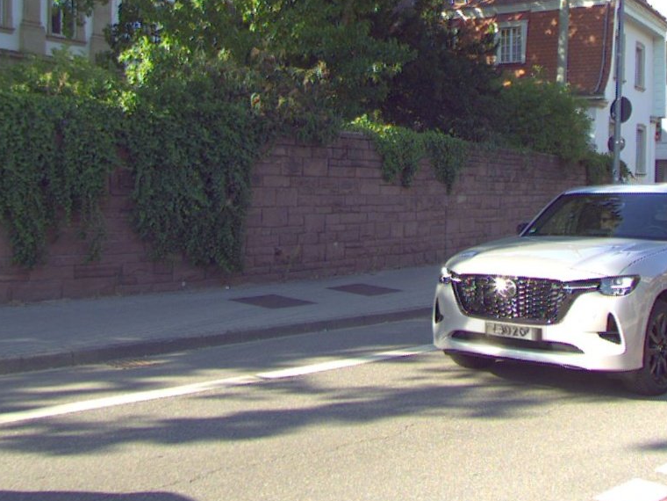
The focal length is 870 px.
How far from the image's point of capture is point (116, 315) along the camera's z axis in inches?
393

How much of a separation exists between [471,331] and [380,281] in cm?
636

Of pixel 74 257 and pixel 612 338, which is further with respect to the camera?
pixel 74 257

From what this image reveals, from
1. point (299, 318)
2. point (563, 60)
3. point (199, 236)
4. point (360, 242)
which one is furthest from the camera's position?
point (563, 60)

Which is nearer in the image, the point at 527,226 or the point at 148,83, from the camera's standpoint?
the point at 527,226

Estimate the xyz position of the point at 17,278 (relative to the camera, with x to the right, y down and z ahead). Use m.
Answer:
(-3.95, 0.33, 10.78)

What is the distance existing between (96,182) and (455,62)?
39.6ft

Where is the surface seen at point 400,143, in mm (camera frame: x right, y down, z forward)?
(1219, -1865, 15831)

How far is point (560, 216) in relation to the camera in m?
8.69

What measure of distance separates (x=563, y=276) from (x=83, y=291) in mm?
6798

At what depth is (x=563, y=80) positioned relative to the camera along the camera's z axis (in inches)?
1082

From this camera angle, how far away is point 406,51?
1839cm

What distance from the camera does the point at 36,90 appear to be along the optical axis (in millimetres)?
10831

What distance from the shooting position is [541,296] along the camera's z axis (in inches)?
286

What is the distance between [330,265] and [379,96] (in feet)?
27.2

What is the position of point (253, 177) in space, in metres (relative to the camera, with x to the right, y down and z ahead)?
(-1.23, -1.08, 13.21)

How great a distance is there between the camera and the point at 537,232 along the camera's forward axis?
819 cm

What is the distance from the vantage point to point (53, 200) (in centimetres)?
1081

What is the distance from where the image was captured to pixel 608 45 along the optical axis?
2942cm

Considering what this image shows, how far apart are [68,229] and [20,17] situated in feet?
86.0

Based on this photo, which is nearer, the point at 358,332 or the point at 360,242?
the point at 358,332

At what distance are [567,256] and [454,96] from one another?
1512cm

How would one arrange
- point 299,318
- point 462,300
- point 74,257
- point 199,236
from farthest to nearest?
point 199,236, point 74,257, point 299,318, point 462,300
